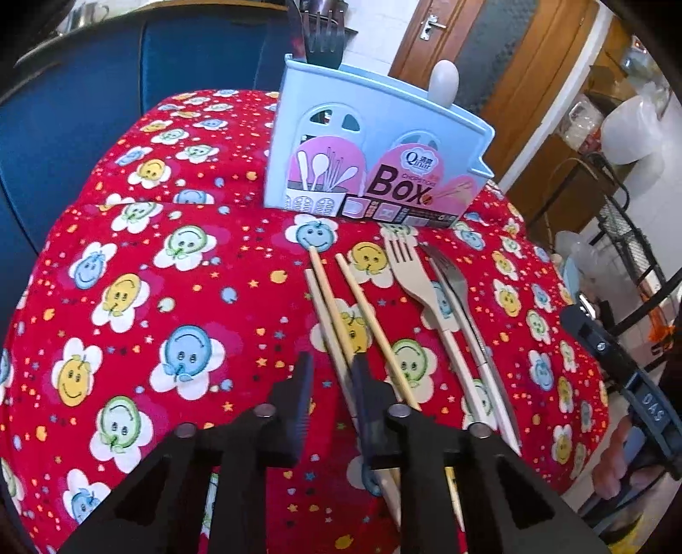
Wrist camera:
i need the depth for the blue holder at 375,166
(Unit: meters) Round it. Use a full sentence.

The range from the camera to the blue holder at 375,166 is 0.16 meters.

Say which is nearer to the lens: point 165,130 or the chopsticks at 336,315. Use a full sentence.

Comparing point 165,130 with the chopsticks at 336,315, the nearer to the camera is the chopsticks at 336,315.

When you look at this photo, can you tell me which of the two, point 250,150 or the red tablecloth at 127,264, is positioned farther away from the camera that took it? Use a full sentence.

Comparing point 250,150 with the red tablecloth at 127,264, the object at greater depth is point 250,150.

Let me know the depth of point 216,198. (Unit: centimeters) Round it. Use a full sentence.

The camera sees point 216,198 at a depth of 19 centimeters.

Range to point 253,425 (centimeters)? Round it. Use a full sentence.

The depth of point 253,425 is 7 centimeters.

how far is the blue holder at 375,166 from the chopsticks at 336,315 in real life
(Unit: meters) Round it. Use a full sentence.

The estimated distance from the blue holder at 375,166 to the chopsticks at 336,315 is 0.10 meters.

